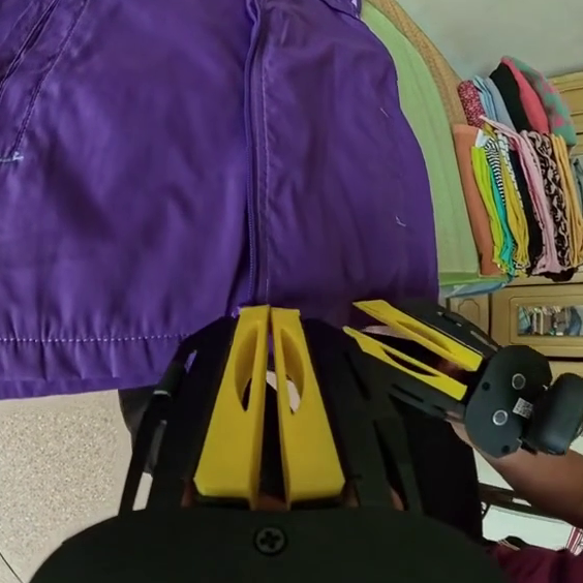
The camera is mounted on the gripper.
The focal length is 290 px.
Could you estimate how far the spot at (300, 461) is from the camera?
A) 6 cm
B) 3 cm
A)
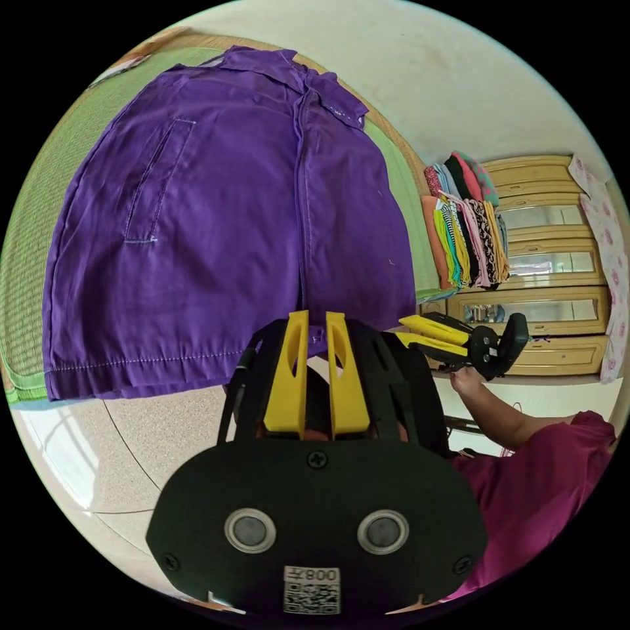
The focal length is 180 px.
Could you estimate how far the spot at (218, 264) is from the camera?
A) 94 cm
B) 32 cm
C) 55 cm
D) 18 cm
D)
